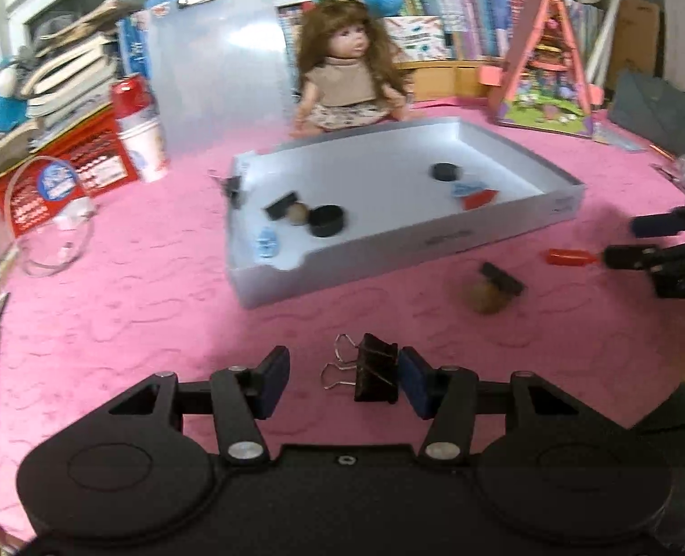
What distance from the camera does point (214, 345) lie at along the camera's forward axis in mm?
202

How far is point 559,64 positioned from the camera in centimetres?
37.5

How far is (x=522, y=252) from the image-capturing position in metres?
0.233

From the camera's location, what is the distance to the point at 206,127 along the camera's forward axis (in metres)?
0.472

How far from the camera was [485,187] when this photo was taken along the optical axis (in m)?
0.299

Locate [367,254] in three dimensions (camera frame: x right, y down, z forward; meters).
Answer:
(0.016, -0.015, 0.216)

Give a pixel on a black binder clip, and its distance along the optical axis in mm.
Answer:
(376, 369), 158 mm

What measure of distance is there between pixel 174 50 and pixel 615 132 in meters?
0.830

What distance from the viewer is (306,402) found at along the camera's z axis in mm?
167

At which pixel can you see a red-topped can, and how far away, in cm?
(138,128), 41.5 cm

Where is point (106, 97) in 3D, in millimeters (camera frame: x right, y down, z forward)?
(-391, -295, 392)

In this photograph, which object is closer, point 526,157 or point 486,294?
point 486,294

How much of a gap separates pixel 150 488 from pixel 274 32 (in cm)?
58.3

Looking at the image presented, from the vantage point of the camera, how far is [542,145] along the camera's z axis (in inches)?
15.73

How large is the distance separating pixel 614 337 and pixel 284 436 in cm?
20.9

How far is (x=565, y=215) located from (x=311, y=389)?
10.09 inches

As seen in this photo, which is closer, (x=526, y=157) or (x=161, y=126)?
(x=526, y=157)

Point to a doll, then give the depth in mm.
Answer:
[343,70], 461 mm

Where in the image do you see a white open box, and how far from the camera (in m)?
(438, 241), 0.226 m

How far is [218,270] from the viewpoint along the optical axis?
26.0 centimetres

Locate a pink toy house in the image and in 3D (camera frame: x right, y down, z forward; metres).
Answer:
(551, 74), at (0.337, -0.329, 0.391)

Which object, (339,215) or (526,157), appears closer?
(339,215)
